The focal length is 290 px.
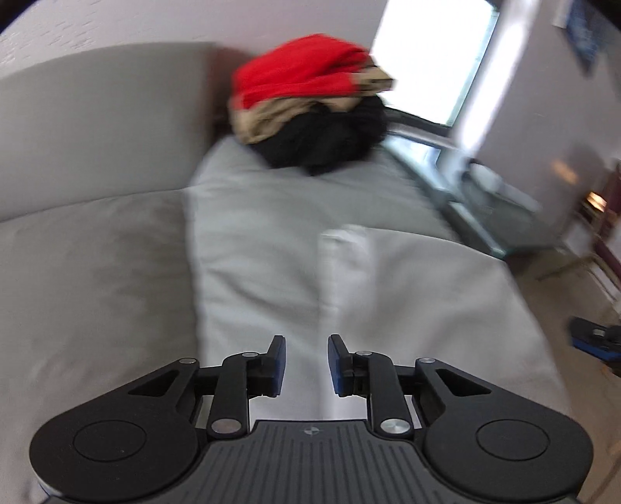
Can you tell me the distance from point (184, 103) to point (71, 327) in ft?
1.163

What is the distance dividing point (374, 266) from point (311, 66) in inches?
12.08

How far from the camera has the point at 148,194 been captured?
383 millimetres

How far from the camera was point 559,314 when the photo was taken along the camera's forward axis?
117.1cm

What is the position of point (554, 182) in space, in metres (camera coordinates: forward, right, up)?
(1.308, 1.523, 0.589)

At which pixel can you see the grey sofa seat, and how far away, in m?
[97,279], 0.262 m

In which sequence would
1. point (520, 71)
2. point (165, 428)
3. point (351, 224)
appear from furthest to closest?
point (520, 71) > point (351, 224) > point (165, 428)

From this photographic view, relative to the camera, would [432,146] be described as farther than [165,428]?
Yes

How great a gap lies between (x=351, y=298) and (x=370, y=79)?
1.064ft

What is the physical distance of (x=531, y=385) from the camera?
0.190 metres

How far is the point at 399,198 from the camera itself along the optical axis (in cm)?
35.7

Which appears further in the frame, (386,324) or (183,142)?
(183,142)

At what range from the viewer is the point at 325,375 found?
212mm

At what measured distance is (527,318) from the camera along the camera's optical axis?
0.251m

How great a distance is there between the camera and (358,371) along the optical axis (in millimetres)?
100

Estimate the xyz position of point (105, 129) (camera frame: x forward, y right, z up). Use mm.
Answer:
(316, -318, 221)

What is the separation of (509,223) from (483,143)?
54.6cm

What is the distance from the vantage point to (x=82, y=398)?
17.0cm

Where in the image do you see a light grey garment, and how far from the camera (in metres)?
[408,295], 0.227 metres
